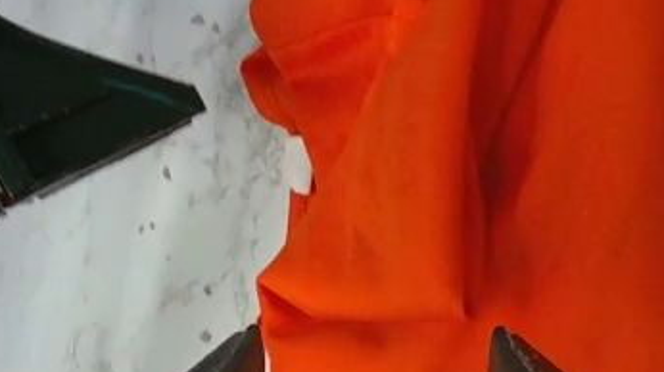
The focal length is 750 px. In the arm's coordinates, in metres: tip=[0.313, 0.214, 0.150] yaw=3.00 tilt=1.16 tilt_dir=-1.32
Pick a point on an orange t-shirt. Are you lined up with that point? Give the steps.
Orange t-shirt: pixel (474, 54)
Where the gripper would land if lowered vertically: (605, 351)
Error right in the picture ≈ -0.035 m
Error up in the picture ≈ 0.100 m
Picture right, in the arm's axes = (cos(yaw), sin(yaw)) = (cos(3.00), sin(3.00)) = (-0.990, 0.141)
Picture up, in the arm's axes = (-sin(yaw), cos(yaw)) = (-0.141, -0.990)
Move = error right · picture right + error up · picture up = -0.035 · (-0.990, 0.141) + 0.100 · (-0.141, -0.990) = (0.021, -0.104) m
Goal = tip + move = (0.313, 0.214) + (0.021, -0.104) = (0.334, 0.110) m
Length of the move = √(0.021² + (-0.104)²) = 0.106 m
Lined up (within 0.02 m)? 0.106 ≥ 0.02, so no
